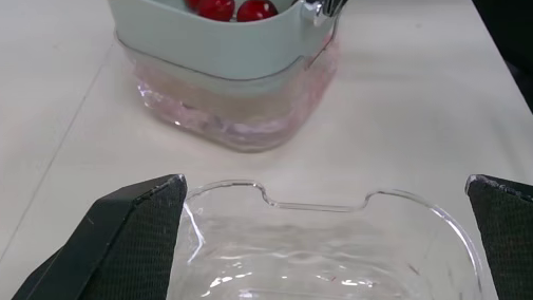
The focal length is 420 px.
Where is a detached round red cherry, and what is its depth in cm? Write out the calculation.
Position in the image: (259, 8)
Endpoints: (237, 11), (274, 6)
Span in pixels = √((274 - 237)² + (11 - 6)²) = 37 px
Actual span ≈ 2.8 cm
Distance from the camera = focal length · actual span / span in pixels = 420 · 2.8 / 37 = 31.8 cm
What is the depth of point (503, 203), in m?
0.09
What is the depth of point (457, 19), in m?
0.45
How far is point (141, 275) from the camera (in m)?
0.07
